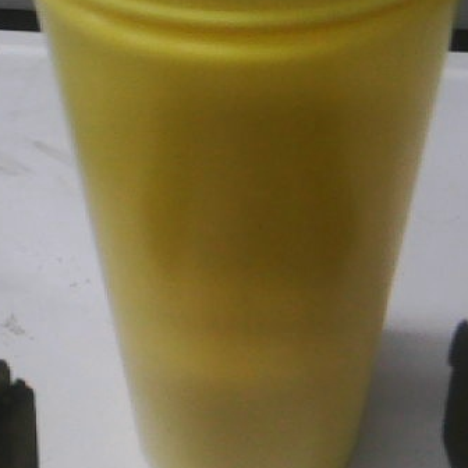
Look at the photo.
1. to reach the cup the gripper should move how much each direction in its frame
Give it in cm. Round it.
right: 0, up: 6, back: 1
